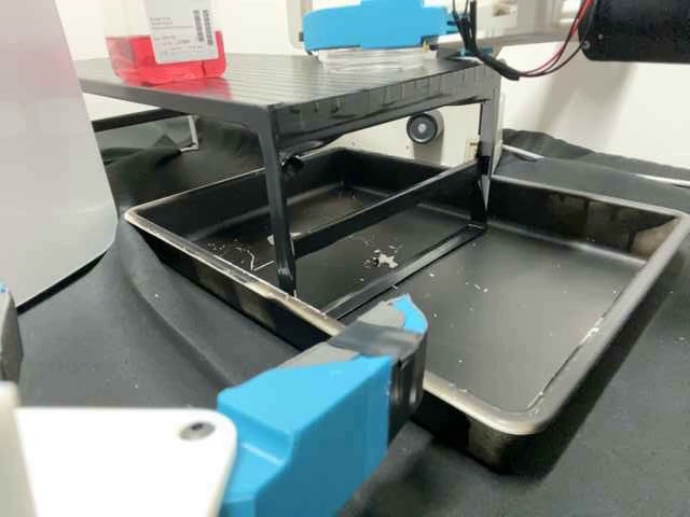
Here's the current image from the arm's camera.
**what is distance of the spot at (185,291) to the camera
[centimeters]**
Approximately 38.9 cm

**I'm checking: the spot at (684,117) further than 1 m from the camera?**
Nope

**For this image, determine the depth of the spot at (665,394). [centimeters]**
Approximately 27.2 cm

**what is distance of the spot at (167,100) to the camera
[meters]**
Approximately 0.336 m

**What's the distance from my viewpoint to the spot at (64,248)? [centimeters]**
Approximately 40.1 cm

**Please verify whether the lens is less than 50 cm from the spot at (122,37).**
Yep

